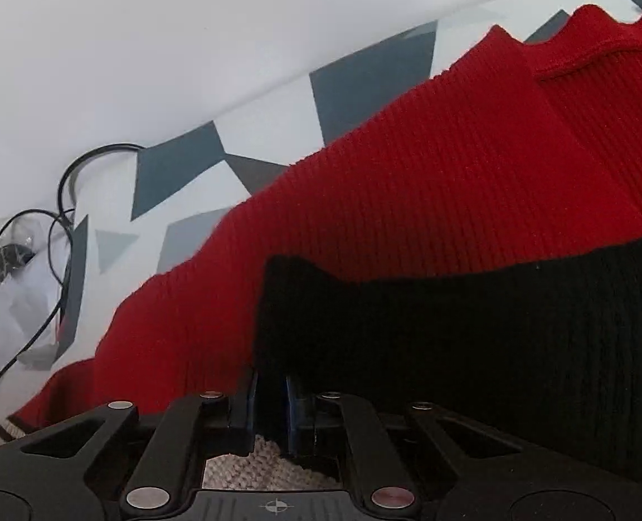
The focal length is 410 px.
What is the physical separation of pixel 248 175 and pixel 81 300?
0.623 feet

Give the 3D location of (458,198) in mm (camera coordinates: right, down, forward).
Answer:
(59, -26, 170)

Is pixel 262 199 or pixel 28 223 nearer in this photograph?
pixel 262 199

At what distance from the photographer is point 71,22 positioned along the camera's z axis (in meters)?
0.25

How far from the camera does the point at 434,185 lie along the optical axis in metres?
0.18

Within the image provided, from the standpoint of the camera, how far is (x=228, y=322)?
0.550ft

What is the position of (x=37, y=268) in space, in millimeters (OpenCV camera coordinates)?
(-321, 7, 397)

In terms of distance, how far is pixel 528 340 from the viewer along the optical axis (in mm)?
115

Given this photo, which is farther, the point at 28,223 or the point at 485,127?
the point at 28,223

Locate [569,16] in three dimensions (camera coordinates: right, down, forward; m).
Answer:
(0.176, -0.167, 0.213)

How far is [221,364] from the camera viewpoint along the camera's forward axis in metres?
0.15

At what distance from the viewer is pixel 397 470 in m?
0.07

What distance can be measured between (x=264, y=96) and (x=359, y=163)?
16.5 cm

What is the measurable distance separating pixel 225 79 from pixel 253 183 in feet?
0.38

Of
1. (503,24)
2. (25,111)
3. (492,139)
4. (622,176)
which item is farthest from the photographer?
(25,111)

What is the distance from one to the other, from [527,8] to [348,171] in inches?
7.94

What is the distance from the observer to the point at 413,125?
198mm

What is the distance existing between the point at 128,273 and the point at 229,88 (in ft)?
0.57

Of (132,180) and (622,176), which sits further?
(132,180)

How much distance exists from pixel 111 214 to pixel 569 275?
364 millimetres

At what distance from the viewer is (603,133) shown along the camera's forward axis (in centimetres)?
15.7

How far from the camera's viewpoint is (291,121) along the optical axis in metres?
0.29

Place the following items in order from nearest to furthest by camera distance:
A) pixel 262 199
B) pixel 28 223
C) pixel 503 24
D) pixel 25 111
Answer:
1. pixel 262 199
2. pixel 503 24
3. pixel 25 111
4. pixel 28 223
